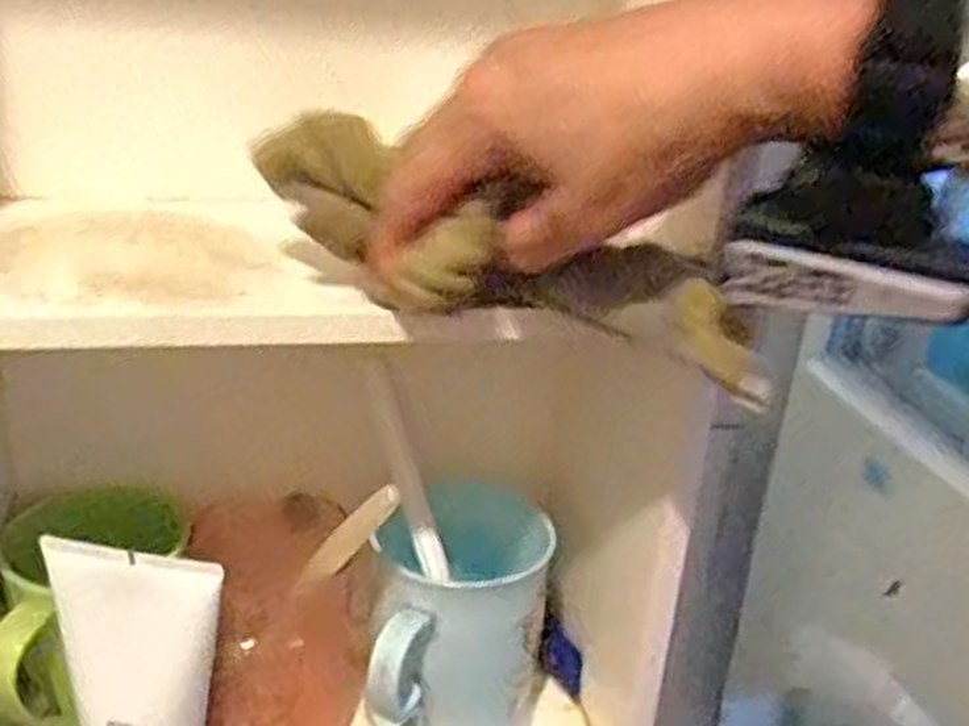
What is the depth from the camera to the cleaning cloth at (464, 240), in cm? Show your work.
Edge pixels: (251, 161), (759, 371)
Physical size across the line of sight: about 18.0 cm
Size in pixels = sqrt((759 - 251)^2 + (371 - 161)^2) = 550 px
Focal length: about 1000 px
Distance from the camera = focal length * physical size / size in pixels = 1000 * 18.0 / 550 = 32.7 cm
